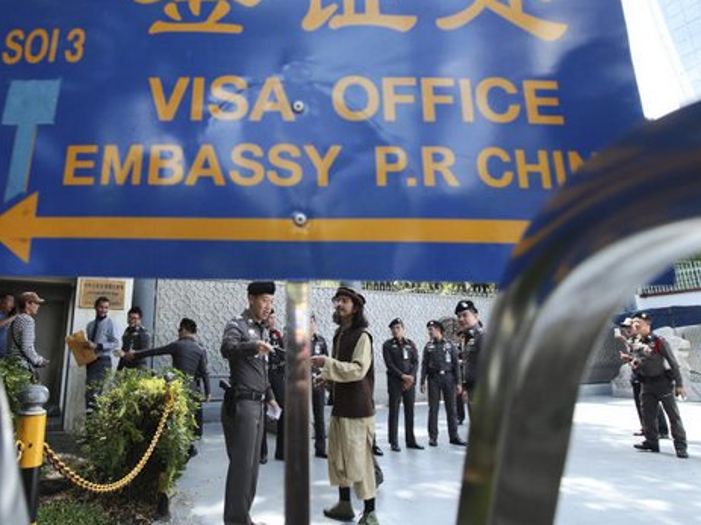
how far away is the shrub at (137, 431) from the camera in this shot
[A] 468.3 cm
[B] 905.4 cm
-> A
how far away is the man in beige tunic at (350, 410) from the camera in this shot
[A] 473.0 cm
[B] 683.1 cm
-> A
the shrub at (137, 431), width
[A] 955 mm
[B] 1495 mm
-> A
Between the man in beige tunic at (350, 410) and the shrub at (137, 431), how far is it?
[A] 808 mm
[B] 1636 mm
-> B
